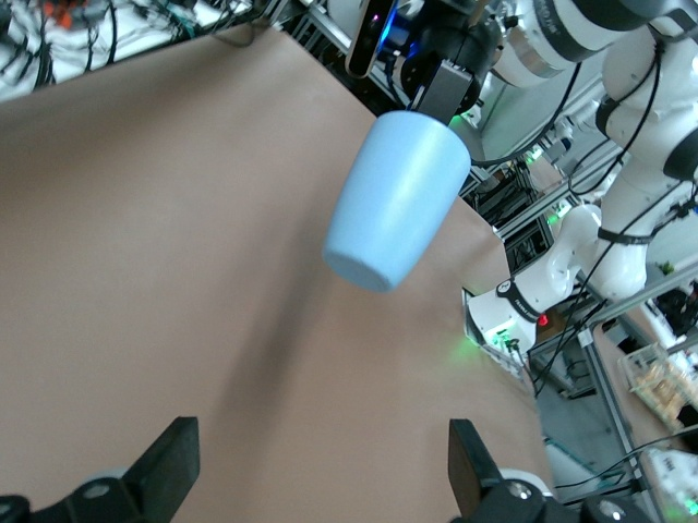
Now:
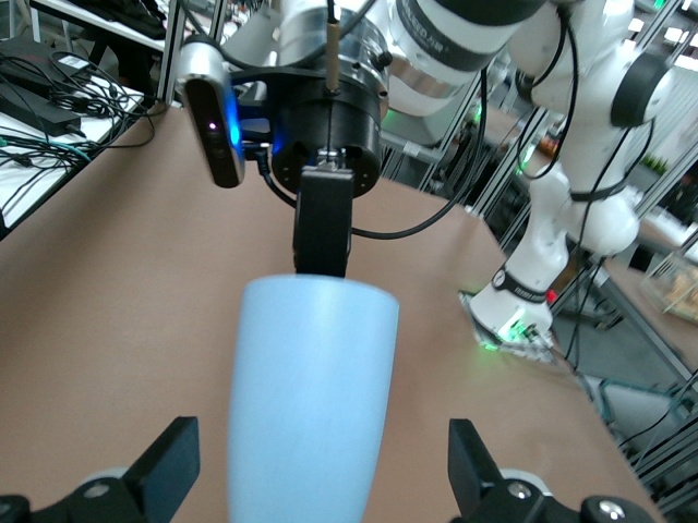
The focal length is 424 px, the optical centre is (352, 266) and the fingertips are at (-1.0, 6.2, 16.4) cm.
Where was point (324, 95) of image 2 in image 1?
[463, 27]
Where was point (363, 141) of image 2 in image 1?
[478, 71]
